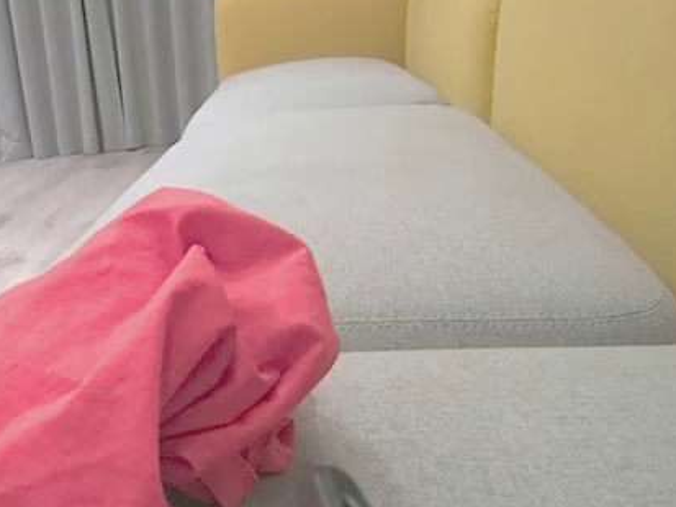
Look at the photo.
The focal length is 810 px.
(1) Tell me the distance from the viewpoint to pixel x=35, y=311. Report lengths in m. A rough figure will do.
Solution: 0.26 metres
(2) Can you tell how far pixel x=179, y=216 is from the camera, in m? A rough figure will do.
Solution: 0.29 metres
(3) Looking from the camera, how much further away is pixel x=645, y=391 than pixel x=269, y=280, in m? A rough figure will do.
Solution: 0.13 metres
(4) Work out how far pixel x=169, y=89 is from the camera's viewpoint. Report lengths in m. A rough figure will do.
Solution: 3.62 metres
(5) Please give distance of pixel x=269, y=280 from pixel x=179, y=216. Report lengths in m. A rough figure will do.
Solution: 0.04 metres
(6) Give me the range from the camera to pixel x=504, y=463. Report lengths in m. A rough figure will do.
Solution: 0.33 metres
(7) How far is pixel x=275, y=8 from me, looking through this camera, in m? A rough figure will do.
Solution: 2.77 metres
